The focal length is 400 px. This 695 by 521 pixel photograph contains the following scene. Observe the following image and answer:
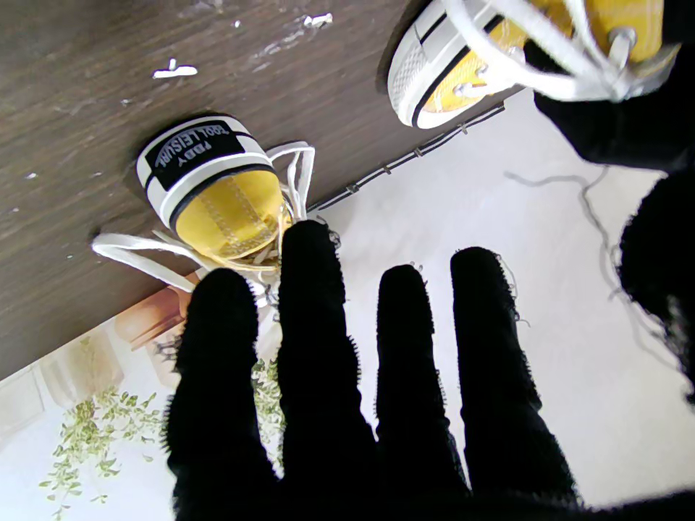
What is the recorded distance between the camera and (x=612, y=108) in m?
0.188

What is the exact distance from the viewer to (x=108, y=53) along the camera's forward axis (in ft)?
0.447

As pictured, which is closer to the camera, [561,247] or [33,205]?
[33,205]

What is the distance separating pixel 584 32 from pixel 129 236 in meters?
0.265

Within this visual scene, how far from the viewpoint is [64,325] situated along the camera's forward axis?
0.414 meters

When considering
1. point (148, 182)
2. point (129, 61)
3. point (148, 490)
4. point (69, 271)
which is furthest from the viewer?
point (148, 490)

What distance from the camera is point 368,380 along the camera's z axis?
1.518 ft

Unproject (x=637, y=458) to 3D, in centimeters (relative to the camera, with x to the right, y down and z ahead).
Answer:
(35.3, 24.1, 44.3)

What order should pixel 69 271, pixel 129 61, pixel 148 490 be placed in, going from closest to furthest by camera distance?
pixel 129 61 < pixel 69 271 < pixel 148 490

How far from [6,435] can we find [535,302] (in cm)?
62.0

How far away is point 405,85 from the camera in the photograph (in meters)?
0.241

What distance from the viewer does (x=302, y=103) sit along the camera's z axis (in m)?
0.237

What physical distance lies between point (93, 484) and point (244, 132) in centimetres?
43.3

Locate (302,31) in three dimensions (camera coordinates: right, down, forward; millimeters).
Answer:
(-19, -101, 177)

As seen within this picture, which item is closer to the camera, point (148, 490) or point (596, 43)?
point (596, 43)

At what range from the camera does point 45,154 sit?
16.7cm

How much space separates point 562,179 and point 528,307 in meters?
0.178

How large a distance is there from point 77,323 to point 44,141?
1.092 feet

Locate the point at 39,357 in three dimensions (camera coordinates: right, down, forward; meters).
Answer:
(-0.347, 0.110, 0.475)

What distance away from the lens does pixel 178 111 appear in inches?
7.28

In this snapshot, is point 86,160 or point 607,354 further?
point 607,354

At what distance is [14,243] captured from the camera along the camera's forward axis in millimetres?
217

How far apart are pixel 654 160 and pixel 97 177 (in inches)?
10.59
